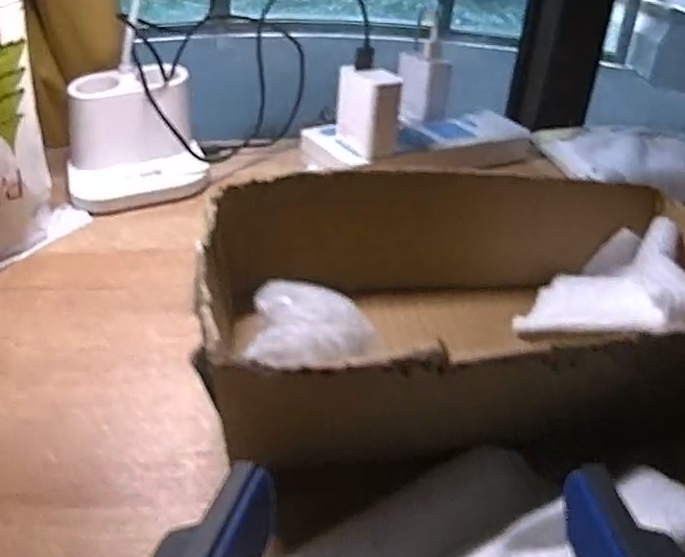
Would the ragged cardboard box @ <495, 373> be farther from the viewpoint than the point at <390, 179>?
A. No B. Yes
A
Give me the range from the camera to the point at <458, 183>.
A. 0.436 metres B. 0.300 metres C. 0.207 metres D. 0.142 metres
B
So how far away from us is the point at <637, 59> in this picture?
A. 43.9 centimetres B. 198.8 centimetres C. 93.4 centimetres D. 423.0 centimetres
B
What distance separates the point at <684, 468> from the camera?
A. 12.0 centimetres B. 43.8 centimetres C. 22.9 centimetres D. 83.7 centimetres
C
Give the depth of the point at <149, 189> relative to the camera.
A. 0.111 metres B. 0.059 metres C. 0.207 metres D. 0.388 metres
D
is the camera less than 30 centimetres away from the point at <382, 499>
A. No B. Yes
B
